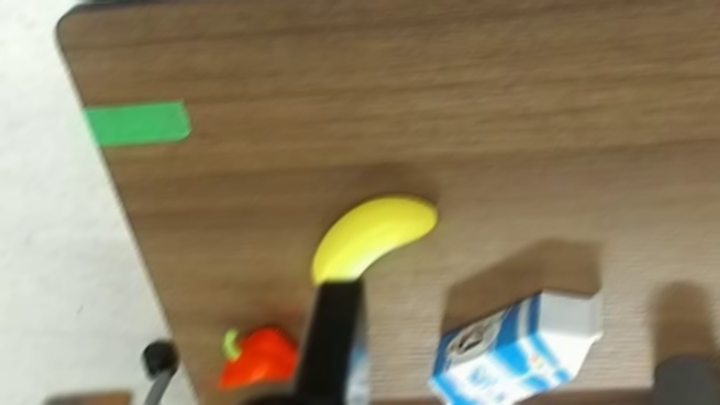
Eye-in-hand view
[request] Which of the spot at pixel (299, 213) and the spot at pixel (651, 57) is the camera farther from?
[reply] The spot at pixel (299, 213)
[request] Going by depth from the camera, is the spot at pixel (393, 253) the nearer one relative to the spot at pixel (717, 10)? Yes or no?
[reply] No
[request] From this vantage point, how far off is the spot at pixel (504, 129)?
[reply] 546 millimeters
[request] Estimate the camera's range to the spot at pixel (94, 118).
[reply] 599 millimeters
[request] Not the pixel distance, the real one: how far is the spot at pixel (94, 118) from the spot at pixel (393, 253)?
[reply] 188 millimeters
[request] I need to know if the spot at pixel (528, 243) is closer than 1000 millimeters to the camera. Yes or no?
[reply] Yes
